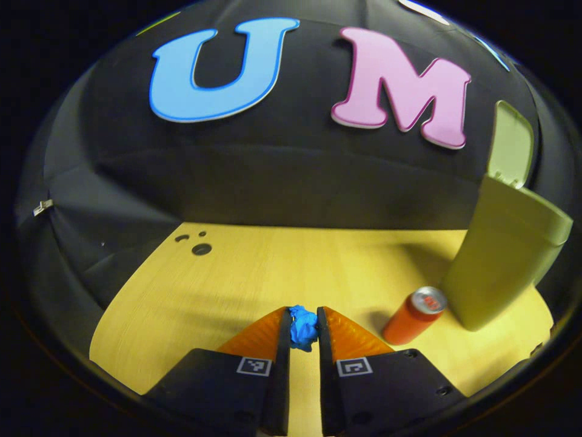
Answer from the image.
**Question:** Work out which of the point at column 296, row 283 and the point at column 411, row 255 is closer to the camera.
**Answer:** the point at column 296, row 283

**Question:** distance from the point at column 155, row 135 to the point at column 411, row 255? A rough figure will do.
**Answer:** approximately 73 cm

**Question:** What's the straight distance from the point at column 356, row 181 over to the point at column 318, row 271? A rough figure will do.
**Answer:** approximately 24 cm

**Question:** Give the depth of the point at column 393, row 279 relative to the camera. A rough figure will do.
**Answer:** approximately 36 cm

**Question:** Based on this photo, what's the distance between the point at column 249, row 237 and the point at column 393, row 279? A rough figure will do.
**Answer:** approximately 38 cm

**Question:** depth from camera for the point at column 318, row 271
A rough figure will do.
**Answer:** approximately 40 cm

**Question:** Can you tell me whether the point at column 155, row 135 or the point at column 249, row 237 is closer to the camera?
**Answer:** the point at column 155, row 135

